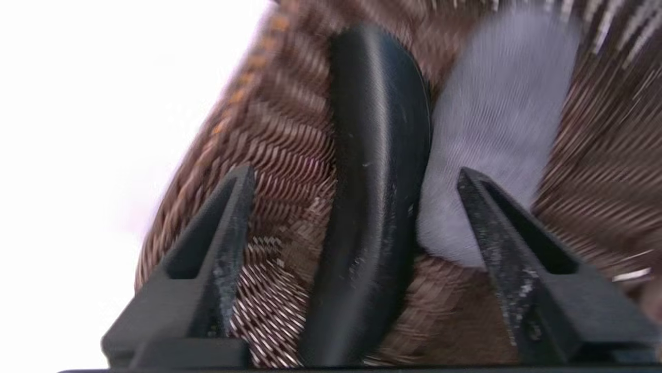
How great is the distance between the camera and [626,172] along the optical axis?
155mm

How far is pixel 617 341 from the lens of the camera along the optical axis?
6.1 cm

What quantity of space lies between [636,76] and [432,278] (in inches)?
6.22

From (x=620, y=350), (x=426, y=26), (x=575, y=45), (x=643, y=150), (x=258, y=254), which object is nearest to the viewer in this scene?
(x=620, y=350)

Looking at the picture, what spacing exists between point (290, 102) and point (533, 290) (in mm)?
155

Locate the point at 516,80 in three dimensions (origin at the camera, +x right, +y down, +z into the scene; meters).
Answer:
(0.106, -0.062, 0.189)

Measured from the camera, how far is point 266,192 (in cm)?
22.2

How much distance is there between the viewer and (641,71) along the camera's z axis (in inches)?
6.83

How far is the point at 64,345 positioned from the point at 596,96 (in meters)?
0.368

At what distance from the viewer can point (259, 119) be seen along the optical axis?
186 millimetres

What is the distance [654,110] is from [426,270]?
145 mm

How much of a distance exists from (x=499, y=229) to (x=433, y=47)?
16.9 centimetres

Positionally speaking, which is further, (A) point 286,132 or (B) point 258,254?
(B) point 258,254

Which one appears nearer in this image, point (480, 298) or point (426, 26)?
point (480, 298)

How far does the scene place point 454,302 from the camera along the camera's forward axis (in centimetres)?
21.0

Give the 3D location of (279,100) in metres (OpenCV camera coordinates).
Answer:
(-0.029, -0.049, 0.187)

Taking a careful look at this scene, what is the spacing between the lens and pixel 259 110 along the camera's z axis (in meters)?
0.182

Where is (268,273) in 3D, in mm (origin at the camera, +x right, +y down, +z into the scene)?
(-46, 64, 250)

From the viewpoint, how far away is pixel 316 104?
20.9cm

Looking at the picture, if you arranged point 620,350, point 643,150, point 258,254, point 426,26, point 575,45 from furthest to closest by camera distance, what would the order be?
point 258,254
point 426,26
point 575,45
point 643,150
point 620,350

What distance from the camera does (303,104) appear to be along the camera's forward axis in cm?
20.2

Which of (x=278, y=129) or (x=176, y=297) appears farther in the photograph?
(x=278, y=129)

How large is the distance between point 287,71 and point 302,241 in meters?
0.130
